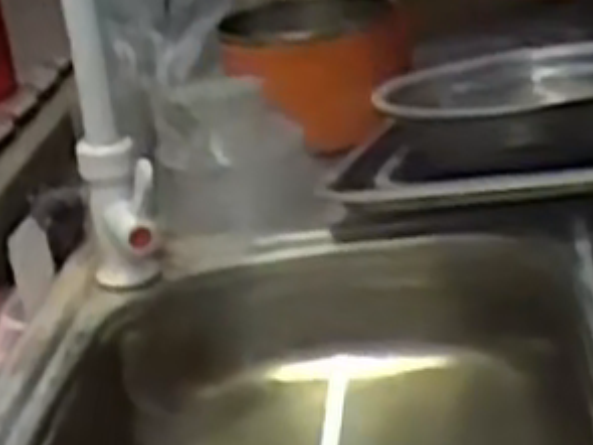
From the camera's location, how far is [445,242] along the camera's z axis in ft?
2.992

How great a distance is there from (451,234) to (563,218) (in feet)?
0.241

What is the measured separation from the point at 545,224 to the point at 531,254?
0.84 inches

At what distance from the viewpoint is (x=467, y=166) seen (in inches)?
38.13

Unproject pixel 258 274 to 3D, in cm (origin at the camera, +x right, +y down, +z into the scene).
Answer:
(-2.5, 3.4, 95.4)

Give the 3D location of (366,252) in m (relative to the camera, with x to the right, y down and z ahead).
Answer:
(0.046, 0.019, 0.936)

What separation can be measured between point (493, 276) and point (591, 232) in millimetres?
73

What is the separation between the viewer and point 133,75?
1.090 metres

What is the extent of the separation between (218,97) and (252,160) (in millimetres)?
47

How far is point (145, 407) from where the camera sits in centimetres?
92.1

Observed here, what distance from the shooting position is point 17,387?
0.792 metres

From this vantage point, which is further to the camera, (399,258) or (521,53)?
(521,53)

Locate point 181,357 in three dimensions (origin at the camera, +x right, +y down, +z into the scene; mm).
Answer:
(-74, 88, 956)

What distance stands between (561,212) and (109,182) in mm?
278

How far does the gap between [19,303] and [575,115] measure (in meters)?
0.377

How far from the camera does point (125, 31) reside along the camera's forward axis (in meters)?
1.078

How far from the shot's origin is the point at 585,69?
1.056 meters

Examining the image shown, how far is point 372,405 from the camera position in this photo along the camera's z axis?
847 millimetres

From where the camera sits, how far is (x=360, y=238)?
0.933 meters
